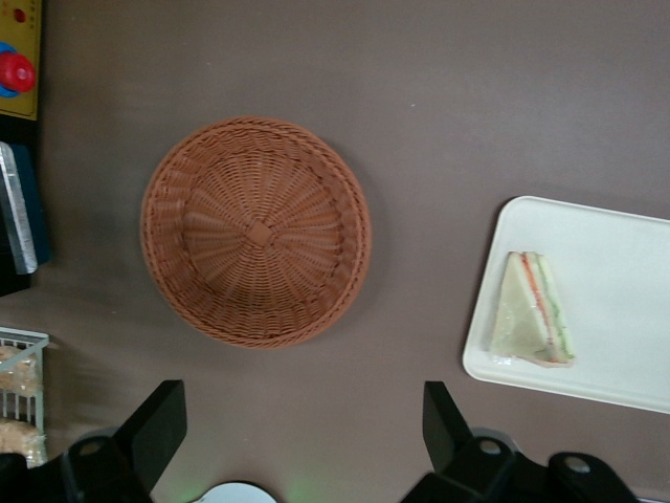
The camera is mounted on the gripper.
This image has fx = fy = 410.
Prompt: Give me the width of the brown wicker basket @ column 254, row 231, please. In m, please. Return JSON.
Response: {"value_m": 0.288}

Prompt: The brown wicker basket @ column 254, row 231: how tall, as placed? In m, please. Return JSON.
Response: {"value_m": 0.059}

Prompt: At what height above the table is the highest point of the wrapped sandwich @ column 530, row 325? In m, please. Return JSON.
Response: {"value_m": 0.042}

